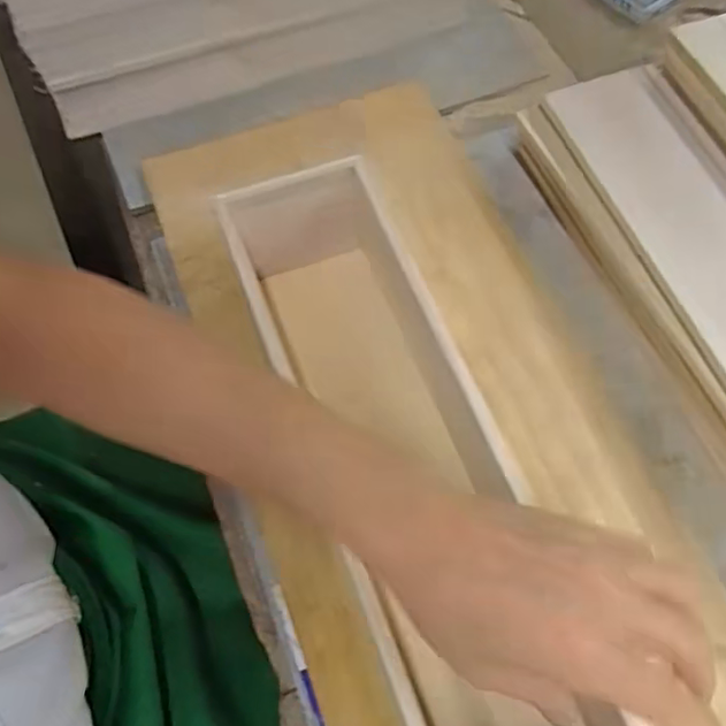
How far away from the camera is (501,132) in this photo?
1.878ft

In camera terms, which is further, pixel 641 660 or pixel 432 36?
pixel 432 36

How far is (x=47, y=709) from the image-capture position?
286 millimetres

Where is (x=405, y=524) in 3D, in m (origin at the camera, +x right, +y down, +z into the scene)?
(0.018, 0.063, 0.249)

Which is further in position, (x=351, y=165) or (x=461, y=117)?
(x=461, y=117)

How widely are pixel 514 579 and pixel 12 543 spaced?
27.5 centimetres

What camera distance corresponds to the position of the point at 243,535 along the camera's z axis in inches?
16.77

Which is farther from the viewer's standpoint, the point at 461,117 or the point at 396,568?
the point at 461,117

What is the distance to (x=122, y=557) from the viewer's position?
43.8cm

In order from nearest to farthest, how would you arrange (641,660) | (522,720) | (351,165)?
(641,660), (522,720), (351,165)

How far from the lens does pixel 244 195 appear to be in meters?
0.423

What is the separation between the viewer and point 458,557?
240 millimetres

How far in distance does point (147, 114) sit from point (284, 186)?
9.55 inches

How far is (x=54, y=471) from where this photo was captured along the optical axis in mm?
466

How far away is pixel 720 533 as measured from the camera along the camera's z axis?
0.398m

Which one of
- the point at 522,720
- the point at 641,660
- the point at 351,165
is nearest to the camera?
the point at 641,660

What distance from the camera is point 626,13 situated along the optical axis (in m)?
0.631

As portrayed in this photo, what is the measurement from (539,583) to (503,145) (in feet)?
1.405

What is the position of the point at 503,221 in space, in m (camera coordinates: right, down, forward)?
(0.120, -0.117, 0.542)

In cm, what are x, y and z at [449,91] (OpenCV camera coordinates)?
(8.2, -24.5, 59.8)

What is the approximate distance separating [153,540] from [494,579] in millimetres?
313

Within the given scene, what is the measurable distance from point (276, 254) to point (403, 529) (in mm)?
278

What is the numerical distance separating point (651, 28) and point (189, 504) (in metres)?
0.591
